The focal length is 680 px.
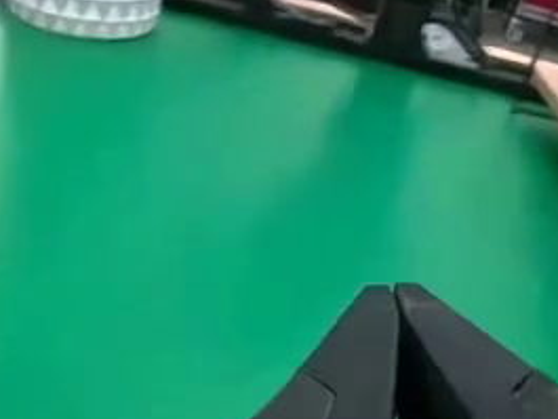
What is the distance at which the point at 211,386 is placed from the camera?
0.279m

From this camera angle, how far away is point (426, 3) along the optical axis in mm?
648

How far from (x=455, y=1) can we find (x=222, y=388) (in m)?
0.505

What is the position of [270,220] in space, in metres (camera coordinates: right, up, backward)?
(-0.004, -0.006, -0.392)

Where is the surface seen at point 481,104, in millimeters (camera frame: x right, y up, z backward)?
(189, 98, -626)

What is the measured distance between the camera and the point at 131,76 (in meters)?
0.519

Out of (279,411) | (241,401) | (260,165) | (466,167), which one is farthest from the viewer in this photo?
(466,167)

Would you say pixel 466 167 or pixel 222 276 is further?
pixel 466 167

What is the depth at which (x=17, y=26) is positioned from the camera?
0.558m

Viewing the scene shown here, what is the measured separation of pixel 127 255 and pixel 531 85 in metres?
0.469

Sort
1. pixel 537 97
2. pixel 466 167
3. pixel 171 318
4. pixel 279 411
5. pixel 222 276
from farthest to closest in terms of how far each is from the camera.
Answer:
1. pixel 537 97
2. pixel 466 167
3. pixel 222 276
4. pixel 171 318
5. pixel 279 411

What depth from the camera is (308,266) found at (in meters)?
0.361

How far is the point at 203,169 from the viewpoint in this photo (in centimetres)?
42.3

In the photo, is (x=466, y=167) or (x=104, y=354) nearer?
(x=104, y=354)

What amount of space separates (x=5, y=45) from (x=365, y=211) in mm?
305

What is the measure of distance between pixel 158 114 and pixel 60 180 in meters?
0.111

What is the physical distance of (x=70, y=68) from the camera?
511mm

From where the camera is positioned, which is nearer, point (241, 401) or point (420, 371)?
point (420, 371)

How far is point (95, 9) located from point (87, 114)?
0.469 ft

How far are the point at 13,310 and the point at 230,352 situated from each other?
92 mm

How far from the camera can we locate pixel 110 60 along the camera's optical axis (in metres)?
0.538

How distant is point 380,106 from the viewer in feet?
1.867

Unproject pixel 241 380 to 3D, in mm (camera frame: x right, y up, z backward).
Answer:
(-15, -70, -286)
